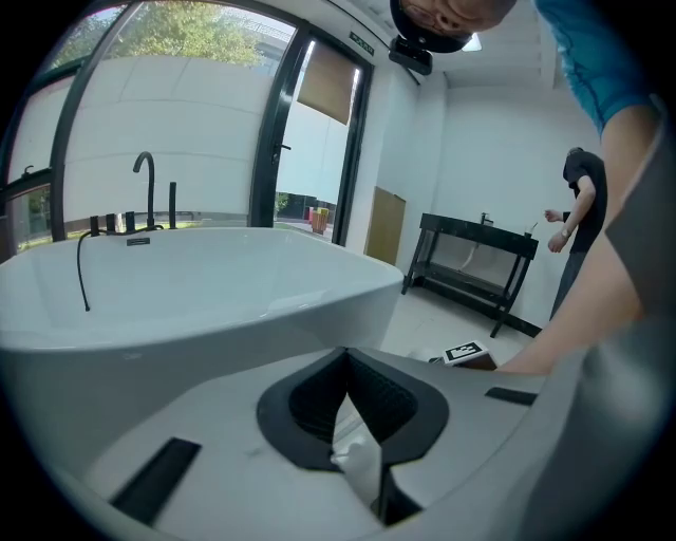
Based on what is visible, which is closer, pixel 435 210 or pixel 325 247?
pixel 325 247

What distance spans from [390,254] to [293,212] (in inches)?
47.10

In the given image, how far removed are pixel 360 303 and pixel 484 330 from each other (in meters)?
1.625

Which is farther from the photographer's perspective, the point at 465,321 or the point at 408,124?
the point at 408,124

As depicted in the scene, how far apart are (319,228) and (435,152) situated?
160.9 cm

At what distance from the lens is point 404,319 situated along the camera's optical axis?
3.881 ft

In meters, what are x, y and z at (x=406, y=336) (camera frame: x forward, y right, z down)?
(0.985, 0.442, 0.480)

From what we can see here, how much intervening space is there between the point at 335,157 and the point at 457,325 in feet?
6.438

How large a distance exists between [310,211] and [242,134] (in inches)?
34.72

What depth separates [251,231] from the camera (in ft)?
2.279

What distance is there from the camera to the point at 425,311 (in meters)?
1.359

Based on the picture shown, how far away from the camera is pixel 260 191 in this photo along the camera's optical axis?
3.611ft

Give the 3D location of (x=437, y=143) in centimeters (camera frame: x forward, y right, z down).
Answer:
(139.9, 111.8, -142.0)

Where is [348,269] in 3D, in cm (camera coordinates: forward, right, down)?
(50.5, 2.3, 1.3)

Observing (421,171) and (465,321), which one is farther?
(421,171)

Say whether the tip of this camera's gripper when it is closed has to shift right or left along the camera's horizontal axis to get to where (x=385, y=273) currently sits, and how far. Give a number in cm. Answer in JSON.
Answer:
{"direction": "right", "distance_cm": 10.8}

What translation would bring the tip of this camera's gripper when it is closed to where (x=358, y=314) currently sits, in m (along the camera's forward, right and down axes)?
(0.138, 0.020, 0.024)

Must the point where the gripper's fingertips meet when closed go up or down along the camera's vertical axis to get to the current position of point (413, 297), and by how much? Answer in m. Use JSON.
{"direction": "down", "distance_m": 0.291}

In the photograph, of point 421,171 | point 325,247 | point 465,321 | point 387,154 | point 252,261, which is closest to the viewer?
point 325,247

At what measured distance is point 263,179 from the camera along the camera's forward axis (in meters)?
1.085

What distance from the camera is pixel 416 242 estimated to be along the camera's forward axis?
5.867 ft

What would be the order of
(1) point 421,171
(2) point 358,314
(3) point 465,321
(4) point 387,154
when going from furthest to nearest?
(1) point 421,171 → (4) point 387,154 → (3) point 465,321 → (2) point 358,314

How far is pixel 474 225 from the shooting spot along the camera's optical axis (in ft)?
3.516

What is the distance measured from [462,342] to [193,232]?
1.719m

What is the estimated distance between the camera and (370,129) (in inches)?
54.19

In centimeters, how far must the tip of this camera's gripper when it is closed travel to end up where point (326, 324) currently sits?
10.1

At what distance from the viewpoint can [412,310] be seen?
4.430ft
